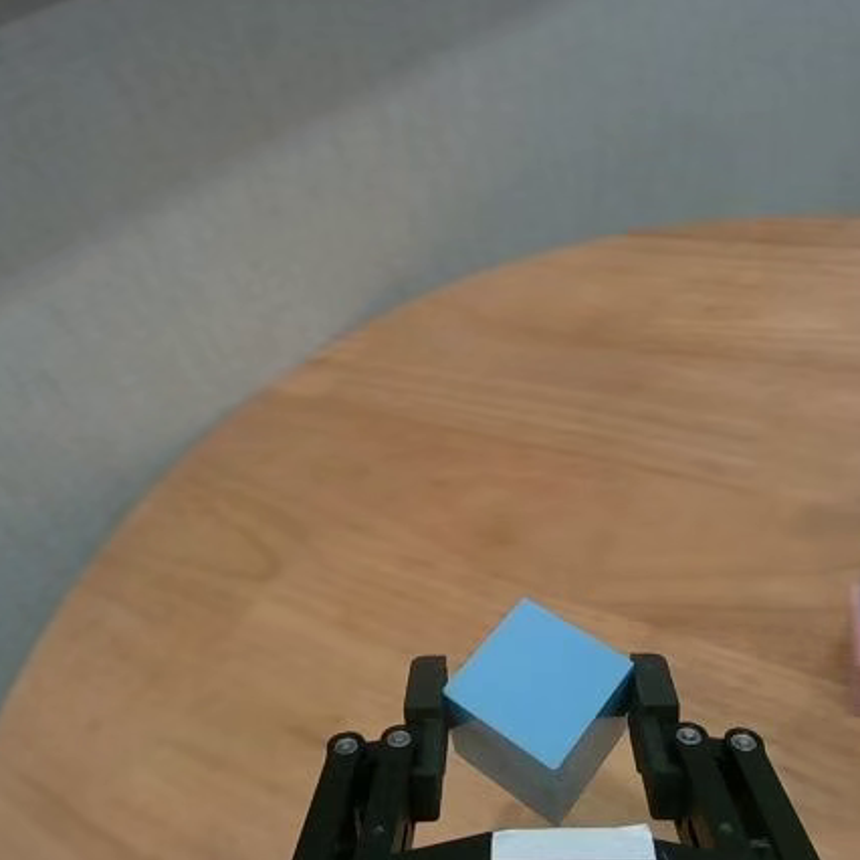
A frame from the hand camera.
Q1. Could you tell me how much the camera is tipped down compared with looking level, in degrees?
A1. 38

